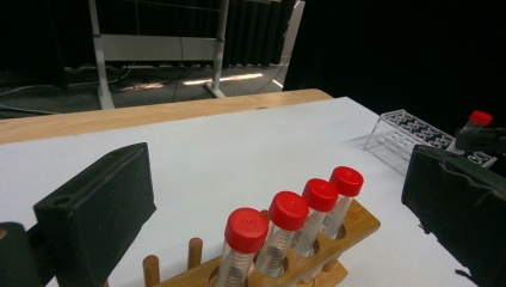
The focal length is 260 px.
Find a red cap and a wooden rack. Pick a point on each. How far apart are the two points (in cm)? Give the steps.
Red cap: at (289, 209), depth ≈ 13.9 cm
Wooden rack: at (361, 224), depth ≈ 20.5 cm
Gap in the image plane ≈ 7.2 cm
Depth gap = 20.5 - 13.9 = 6.6 cm
Total distance = sqrt(gap in the image plane^2 + depth gap^2) = sqrt(7.2^2 + 6.6^2) = 9.8 cm
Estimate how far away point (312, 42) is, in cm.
148.2
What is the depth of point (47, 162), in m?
0.306
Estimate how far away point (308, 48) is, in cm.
150.8
